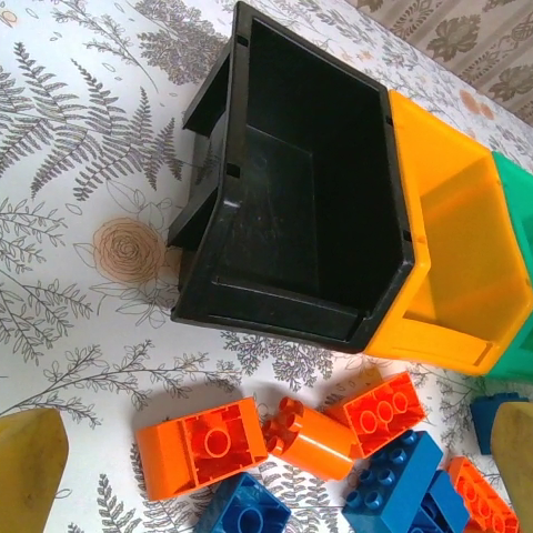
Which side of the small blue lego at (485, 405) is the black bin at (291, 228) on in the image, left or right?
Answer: left
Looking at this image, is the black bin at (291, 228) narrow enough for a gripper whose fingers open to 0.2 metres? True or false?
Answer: true
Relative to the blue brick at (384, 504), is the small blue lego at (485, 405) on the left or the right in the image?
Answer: right
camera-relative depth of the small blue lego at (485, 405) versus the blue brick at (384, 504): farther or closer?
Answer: farther
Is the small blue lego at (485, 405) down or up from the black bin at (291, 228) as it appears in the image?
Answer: down
